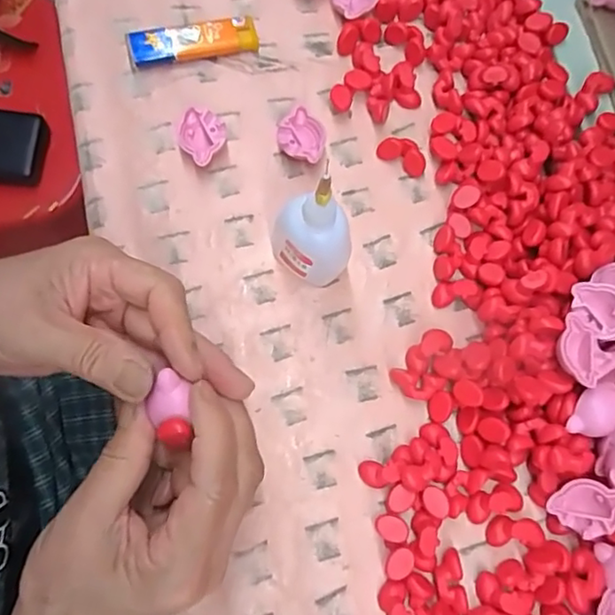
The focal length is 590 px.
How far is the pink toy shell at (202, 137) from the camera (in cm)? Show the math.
Edges: (216, 115), (184, 152)
Real span ≈ 2.9 cm
Span in pixels = sqrt((216 - 184)^2 + (152 - 115)^2) = 49 px
Distance = focal length * real span / span in pixels = 590 * 2.9 / 49 = 34.9 cm
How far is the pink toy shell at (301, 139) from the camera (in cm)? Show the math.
Edges: (301, 105), (301, 160)
Real span ≈ 3.3 cm
Span in pixels = 160 - 105 = 55 px
Distance = focal length * real span / span in pixels = 590 * 3.3 / 55 = 35.4 cm
